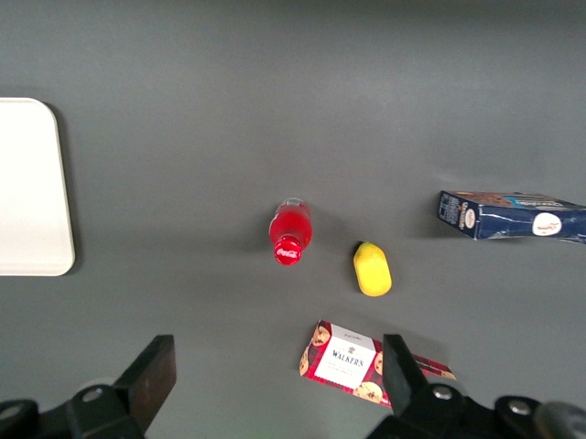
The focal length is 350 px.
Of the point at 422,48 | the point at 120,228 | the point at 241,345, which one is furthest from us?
the point at 241,345

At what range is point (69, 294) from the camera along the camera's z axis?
0.562 m

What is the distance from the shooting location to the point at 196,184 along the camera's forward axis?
522 millimetres

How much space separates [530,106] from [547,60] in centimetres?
6.2

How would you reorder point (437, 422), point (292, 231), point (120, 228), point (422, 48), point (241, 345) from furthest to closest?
point (241, 345) → point (120, 228) → point (422, 48) → point (292, 231) → point (437, 422)

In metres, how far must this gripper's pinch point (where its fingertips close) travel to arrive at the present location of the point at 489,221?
0.343

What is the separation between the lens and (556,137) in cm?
50.4

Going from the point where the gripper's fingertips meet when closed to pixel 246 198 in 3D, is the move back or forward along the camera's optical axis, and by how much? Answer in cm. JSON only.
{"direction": "forward", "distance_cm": 37.1}

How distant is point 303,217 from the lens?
0.433 m

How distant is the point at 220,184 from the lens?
52.2 centimetres

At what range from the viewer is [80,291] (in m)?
0.561

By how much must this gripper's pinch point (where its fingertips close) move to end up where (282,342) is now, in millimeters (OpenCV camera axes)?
(-15, 148, 423)

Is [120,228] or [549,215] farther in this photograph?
[120,228]

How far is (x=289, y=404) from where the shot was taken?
1.980 ft

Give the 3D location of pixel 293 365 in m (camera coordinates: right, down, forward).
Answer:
(-0.007, 0.243, 0.586)

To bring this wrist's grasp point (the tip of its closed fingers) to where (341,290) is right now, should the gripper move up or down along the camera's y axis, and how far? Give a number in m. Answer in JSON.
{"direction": "down", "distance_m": 0.058}

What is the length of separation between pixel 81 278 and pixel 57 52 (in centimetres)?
33.4

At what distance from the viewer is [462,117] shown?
499 millimetres

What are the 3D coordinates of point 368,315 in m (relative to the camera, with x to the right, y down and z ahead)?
(0.114, 0.153, 0.566)

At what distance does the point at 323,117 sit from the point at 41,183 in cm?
42.8

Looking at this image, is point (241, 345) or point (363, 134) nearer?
point (363, 134)

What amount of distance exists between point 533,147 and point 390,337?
50.8cm

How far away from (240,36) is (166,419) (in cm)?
63.4

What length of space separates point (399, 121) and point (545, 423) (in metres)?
0.468

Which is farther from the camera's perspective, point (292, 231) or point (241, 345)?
point (241, 345)

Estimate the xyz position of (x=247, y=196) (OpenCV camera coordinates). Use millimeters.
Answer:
(-74, -35, 525)

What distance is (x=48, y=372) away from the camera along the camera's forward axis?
0.594 m
